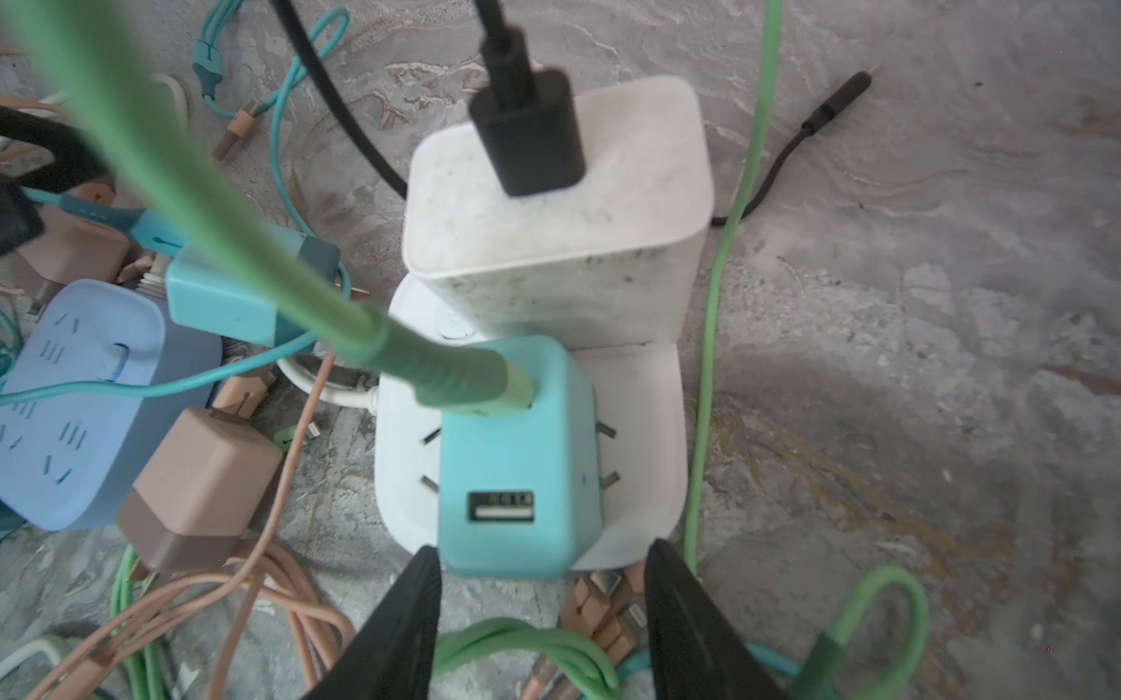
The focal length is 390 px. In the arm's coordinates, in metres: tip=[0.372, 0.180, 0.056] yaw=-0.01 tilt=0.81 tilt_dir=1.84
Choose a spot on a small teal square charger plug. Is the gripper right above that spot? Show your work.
Small teal square charger plug: pixel (519, 465)
Spot straight below the gripper: (528, 566)
Gap right in the image ≈ 0.008 m (measured in the arm's xy plane; from this camera angle, the point appears left of the landing spot)
Gap up in the image ≈ 0.021 m
Image right, in the arm's axes = (cos(yaw), sin(yaw)) = (cos(-0.01), sin(-0.01)) = (1.000, -0.010)
Image up, in the arm's axes = (-sin(yaw), cos(yaw)) = (0.010, 1.000)
Move = gap right · image right + gap up · image up = 0.008 · (1.000, -0.010) + 0.021 · (0.010, 1.000) = (0.008, 0.021) m
Goal = tip + move = (0.372, 0.180) + (0.008, 0.021) = (0.380, 0.201) m
Distance to move = √(0.008² + 0.021²) = 0.022 m
Lined up (within 0.02 m)? 0.022 ≥ 0.02, so no
